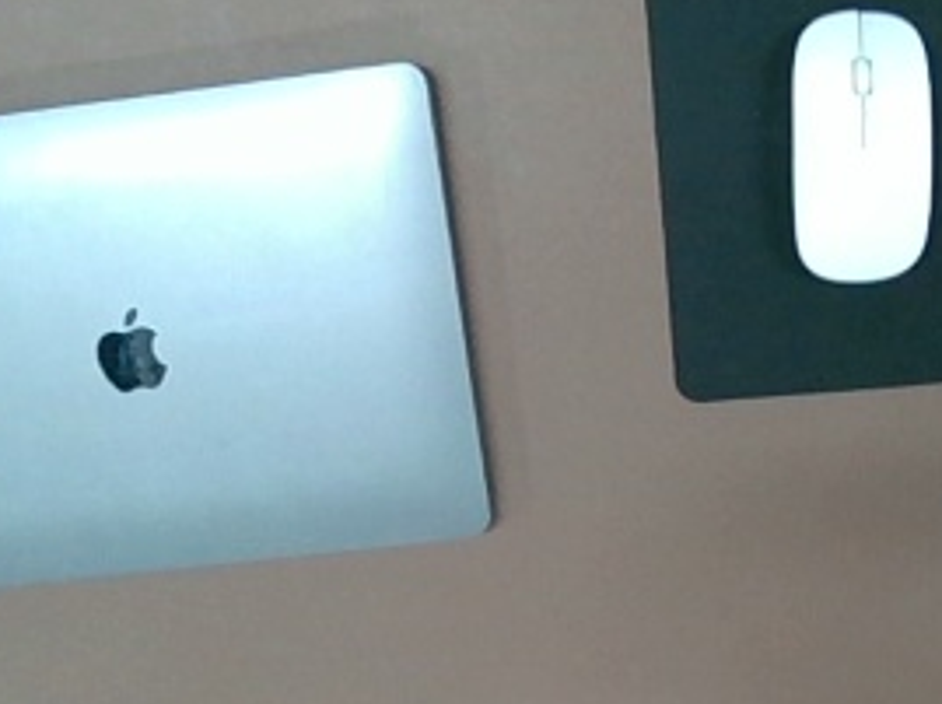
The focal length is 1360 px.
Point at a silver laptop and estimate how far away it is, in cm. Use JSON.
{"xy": [145, 334], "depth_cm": 60.7}
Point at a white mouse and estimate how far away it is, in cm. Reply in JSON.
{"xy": [859, 57], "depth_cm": 56.1}
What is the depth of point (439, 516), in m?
0.625
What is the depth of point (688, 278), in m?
0.606
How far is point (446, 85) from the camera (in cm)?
58.9
